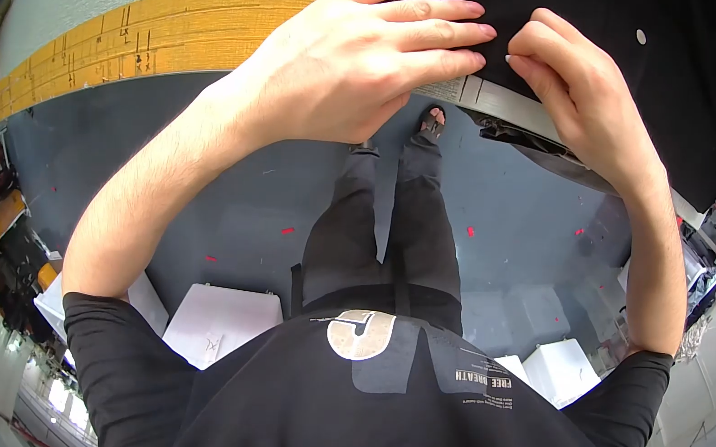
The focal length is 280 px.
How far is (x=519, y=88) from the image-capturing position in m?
0.153

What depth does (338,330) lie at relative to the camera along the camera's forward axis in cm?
23.7

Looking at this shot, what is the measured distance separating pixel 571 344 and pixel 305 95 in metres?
2.948

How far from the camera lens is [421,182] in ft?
2.393

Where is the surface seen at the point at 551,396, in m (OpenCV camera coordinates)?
(1.681, 1.514, 1.641)

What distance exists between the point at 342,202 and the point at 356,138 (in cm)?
51.1

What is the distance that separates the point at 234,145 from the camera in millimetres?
144

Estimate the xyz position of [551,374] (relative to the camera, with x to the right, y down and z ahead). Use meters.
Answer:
(1.703, 1.331, 1.753)

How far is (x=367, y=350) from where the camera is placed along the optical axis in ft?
0.720

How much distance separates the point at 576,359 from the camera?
1719 mm

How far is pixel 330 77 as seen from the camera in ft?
0.391

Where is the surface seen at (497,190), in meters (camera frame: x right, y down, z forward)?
(0.684, -0.168, 1.246)

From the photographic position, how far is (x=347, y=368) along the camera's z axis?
20.3cm

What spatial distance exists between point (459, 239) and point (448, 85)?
132.4cm

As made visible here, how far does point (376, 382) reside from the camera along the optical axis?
19.5 cm

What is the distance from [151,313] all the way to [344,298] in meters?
1.720
